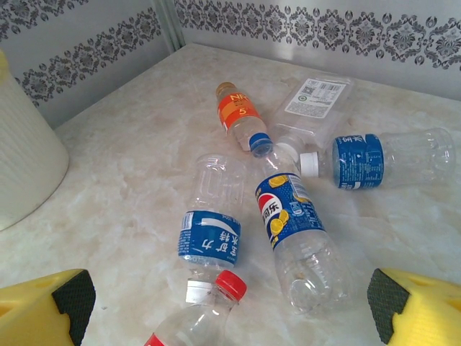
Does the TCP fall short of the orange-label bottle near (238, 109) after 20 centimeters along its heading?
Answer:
Yep.
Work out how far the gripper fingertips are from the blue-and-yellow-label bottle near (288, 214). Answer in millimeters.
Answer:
194
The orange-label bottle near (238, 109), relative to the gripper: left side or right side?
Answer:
right
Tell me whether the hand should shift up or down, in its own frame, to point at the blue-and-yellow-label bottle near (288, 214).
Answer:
down
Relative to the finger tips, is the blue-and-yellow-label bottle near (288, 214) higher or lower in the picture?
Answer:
Higher.
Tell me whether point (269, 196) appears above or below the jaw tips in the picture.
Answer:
Above.
